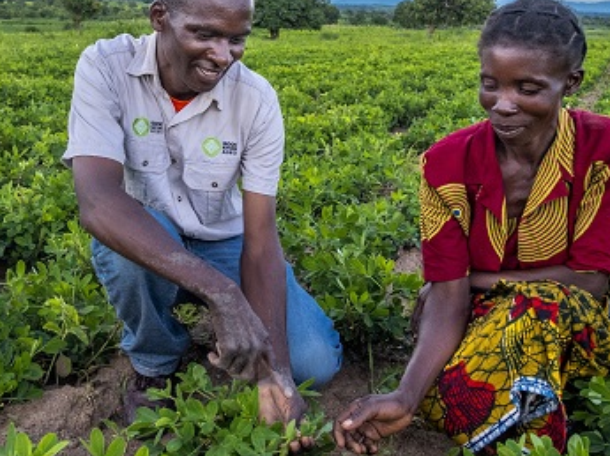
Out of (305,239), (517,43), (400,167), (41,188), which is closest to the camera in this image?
(517,43)

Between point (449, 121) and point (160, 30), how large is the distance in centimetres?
641

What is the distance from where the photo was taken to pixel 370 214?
4280 millimetres

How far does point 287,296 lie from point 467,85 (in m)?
11.2

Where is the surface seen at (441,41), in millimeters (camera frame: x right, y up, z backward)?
(6701, 9180, -35978)

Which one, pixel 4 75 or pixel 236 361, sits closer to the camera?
pixel 236 361

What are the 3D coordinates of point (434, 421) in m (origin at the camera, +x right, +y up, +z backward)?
(0.44, -0.66, -2.57)

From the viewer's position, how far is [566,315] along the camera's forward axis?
2322 millimetres

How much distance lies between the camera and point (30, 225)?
14.7ft

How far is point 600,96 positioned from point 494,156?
13159 mm

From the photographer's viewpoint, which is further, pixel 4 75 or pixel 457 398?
pixel 4 75

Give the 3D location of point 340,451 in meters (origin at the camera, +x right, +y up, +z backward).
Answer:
(0.13, -0.80, -2.74)

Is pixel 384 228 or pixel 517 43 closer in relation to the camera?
pixel 517 43

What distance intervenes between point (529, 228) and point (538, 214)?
6 centimetres

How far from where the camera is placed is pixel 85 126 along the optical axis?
8.85ft

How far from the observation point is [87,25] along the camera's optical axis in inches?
1716

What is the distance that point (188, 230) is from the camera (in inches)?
120

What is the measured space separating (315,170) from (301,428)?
341 centimetres

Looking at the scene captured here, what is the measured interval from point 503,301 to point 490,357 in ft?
0.70

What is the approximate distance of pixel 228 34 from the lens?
253cm

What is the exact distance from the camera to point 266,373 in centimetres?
230

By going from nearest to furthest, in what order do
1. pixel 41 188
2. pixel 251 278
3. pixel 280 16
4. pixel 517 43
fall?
pixel 517 43, pixel 251 278, pixel 41 188, pixel 280 16

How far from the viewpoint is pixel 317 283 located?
3601 millimetres
